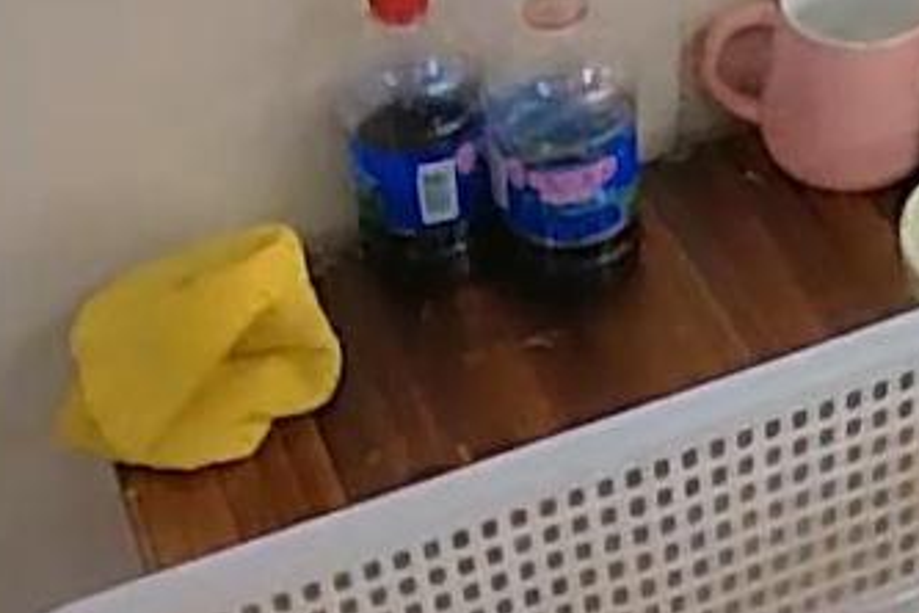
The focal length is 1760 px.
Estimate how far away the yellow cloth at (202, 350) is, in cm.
80.7
